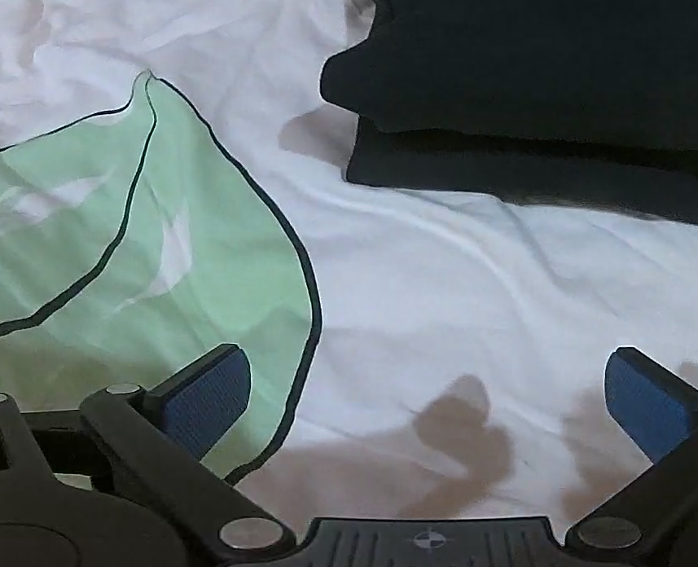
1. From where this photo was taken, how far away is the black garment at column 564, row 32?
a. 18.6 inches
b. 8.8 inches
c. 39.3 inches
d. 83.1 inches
b
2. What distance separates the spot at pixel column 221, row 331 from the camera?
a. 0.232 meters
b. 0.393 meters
a
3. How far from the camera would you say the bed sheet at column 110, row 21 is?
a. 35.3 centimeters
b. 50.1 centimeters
a
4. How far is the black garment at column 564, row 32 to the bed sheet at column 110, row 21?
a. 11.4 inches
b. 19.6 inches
a
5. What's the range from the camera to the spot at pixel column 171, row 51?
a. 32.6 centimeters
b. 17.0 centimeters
a
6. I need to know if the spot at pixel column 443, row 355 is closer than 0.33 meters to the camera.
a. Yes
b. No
a
